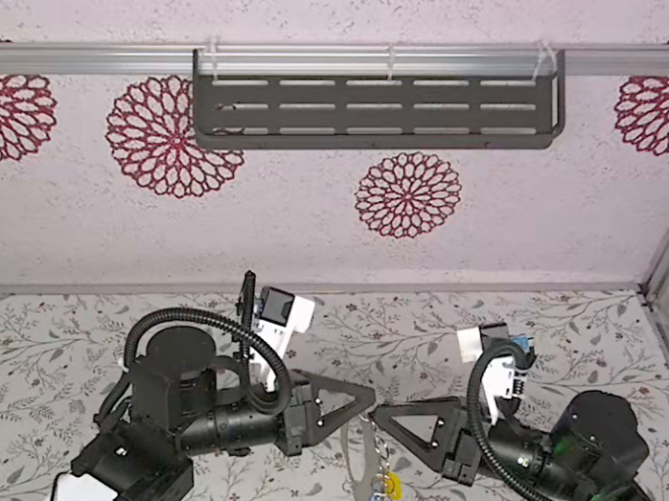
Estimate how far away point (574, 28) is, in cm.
93.7
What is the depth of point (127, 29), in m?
0.934
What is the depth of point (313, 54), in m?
0.933
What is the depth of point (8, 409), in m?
1.079
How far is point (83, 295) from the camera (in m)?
1.232
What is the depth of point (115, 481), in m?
0.561
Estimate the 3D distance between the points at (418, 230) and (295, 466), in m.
0.463
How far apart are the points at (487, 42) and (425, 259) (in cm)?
39.0
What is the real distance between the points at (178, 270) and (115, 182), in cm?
20.2
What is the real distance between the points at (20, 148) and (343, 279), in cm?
56.8
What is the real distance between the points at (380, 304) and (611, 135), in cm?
43.5
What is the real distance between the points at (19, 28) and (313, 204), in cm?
49.1
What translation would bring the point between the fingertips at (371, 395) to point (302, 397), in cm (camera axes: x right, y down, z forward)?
-6.8, -0.2, -6.7
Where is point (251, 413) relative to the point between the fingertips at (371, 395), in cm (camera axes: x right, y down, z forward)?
-11.2, 1.3, -5.5
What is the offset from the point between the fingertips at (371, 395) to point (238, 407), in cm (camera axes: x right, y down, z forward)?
-12.4, 0.8, -5.6
